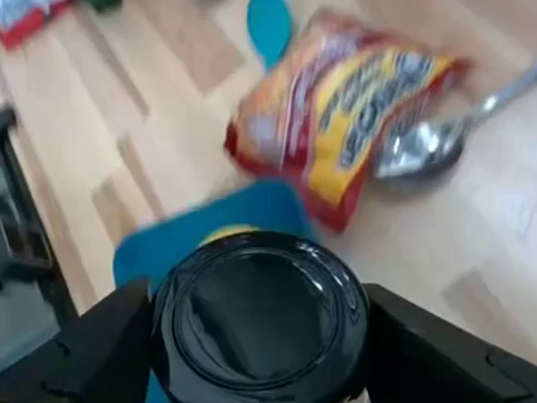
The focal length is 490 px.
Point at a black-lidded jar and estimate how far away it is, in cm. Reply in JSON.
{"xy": [259, 300], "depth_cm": 9.5}
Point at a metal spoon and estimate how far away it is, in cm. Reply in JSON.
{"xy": [422, 150], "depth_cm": 29.4}
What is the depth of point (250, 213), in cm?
28.3
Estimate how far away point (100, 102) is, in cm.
45.4
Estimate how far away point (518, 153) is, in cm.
28.6
